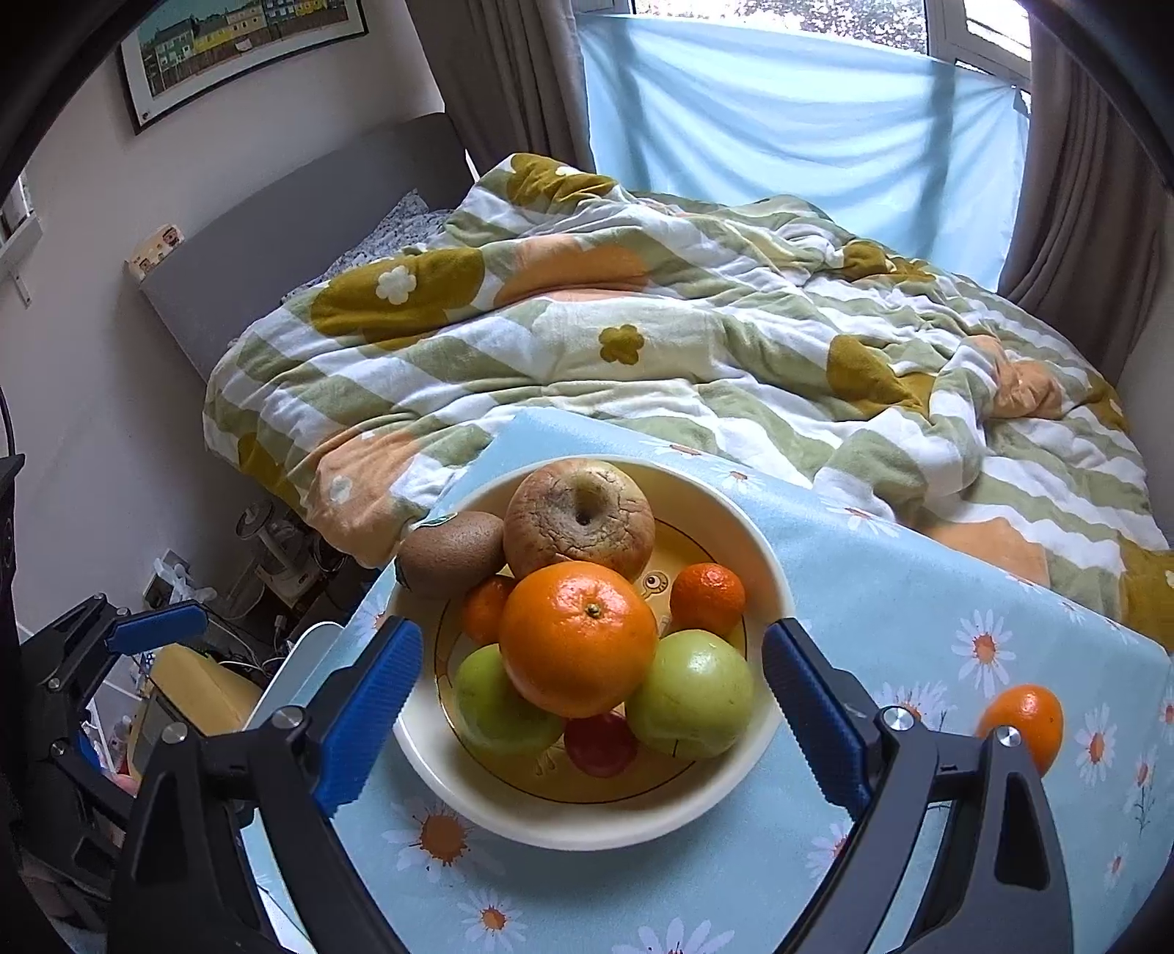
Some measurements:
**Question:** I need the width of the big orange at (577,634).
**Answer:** 5.6 cm

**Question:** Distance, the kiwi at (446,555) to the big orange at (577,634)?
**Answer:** 8.6 cm

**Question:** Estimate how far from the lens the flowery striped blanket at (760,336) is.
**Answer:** 58.1 cm

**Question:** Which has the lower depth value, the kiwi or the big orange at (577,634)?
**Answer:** The big orange

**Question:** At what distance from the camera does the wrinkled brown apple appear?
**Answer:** 20.2 cm

